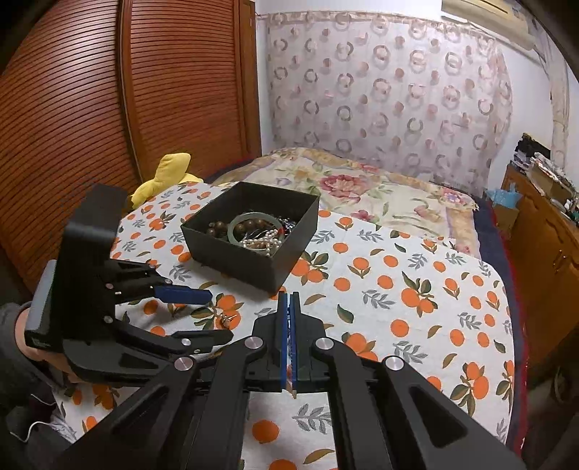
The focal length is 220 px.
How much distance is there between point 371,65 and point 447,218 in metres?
1.477

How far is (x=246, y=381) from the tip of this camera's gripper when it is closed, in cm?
6.6

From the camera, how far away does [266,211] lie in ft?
1.088

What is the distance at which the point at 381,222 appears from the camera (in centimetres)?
82.0

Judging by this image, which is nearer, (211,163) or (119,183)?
(119,183)

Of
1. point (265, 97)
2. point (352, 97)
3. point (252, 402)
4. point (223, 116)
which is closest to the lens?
point (252, 402)

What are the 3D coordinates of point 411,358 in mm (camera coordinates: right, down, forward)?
(117, 109, 169)

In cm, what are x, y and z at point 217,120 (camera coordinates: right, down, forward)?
(-38.5, -66.9, 103.7)

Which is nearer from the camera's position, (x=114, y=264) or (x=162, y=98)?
(x=114, y=264)

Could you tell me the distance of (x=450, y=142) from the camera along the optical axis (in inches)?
54.32

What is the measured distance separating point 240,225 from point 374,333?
205mm

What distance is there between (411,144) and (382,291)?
6.269 feet

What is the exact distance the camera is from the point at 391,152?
68.28 inches

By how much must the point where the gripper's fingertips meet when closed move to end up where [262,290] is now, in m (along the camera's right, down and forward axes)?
(-0.029, 0.015, 0.112)

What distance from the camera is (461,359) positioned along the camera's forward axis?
0.505 ft

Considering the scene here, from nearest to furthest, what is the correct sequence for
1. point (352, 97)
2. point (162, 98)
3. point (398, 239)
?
point (398, 239) < point (162, 98) < point (352, 97)

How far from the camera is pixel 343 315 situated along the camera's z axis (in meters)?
0.214

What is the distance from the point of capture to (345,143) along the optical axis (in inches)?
74.94

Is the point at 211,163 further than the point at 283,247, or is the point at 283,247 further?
the point at 211,163

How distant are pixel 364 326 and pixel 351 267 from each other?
8.2cm

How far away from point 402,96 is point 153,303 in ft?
6.817

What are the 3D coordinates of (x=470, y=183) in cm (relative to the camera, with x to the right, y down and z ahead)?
(163.3, -54.5, 143.9)

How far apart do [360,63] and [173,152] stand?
1679 mm

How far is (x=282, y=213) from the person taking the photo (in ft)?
1.051

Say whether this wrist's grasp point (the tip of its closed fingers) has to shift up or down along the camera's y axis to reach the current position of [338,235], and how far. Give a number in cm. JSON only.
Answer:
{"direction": "up", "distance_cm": 4.9}

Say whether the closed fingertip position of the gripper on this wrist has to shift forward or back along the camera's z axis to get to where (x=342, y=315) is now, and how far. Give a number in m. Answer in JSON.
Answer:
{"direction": "forward", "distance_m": 0.085}

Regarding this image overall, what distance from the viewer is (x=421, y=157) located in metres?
1.617
